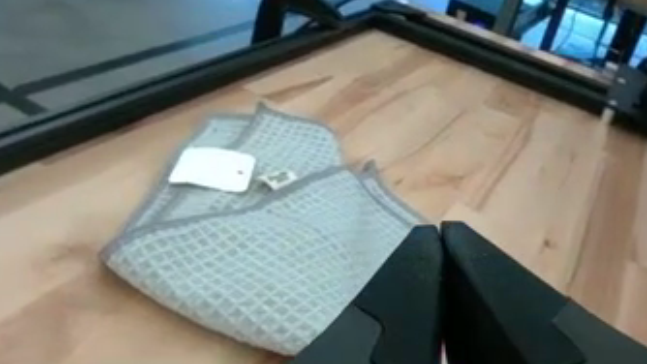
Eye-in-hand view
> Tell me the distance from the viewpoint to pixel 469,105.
About 64.9 centimeters.
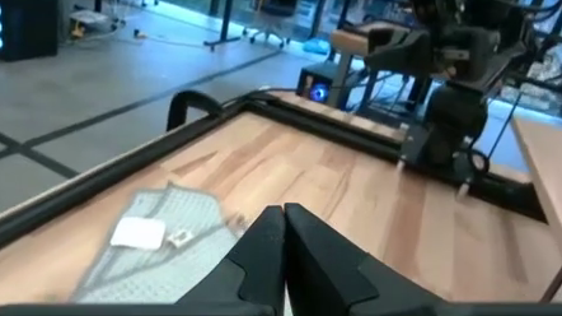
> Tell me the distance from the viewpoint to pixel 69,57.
About 351.1 centimeters.
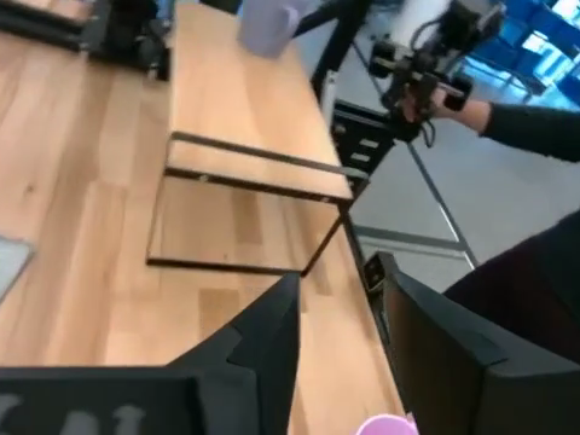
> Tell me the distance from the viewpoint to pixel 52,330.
About 36.3 centimeters.
